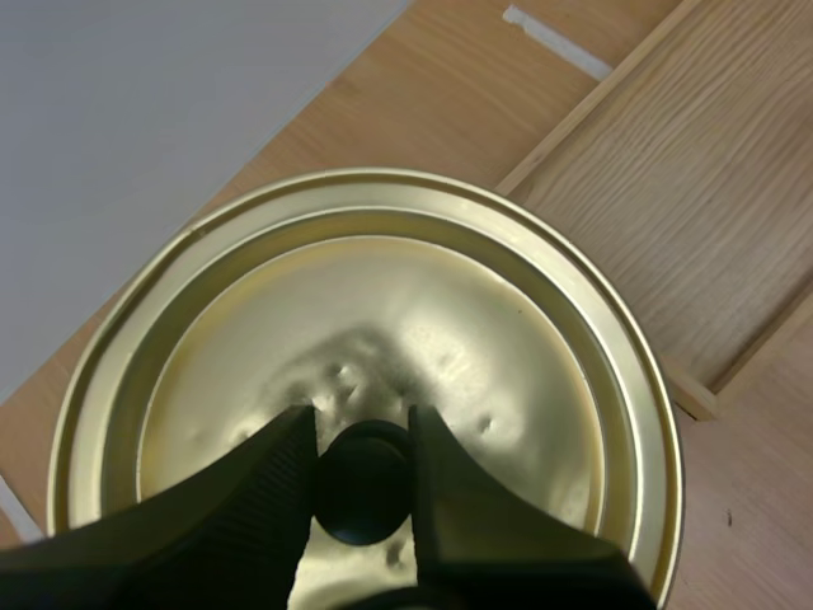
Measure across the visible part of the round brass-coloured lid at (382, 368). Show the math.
True size ≈ 15.8 cm
Opposite edges: (97, 336), (669, 402)
Apparent size = sqrt((669 - 97)^2 + (402 - 336)^2) = 576 px
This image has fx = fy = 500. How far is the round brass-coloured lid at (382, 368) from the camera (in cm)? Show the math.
Distance = focal length * true size / apparent size = 500 * 15.8 / 576 = 13.7 cm
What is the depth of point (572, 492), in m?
0.139
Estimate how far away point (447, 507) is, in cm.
7.0
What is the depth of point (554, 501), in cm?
13.9
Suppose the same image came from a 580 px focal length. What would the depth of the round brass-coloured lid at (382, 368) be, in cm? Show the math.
Distance = focal length * true size / apparent size = 580 * 15.8 / 576 = 15.9 cm
